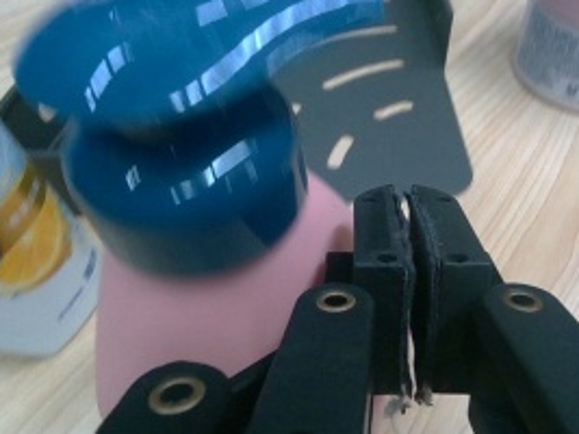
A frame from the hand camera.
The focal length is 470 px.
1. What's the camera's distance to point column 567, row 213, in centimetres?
20.9 centimetres
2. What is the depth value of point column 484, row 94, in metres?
0.267 metres
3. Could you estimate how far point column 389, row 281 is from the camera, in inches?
3.1 inches
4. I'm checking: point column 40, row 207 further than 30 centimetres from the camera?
no
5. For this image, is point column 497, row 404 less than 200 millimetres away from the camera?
yes
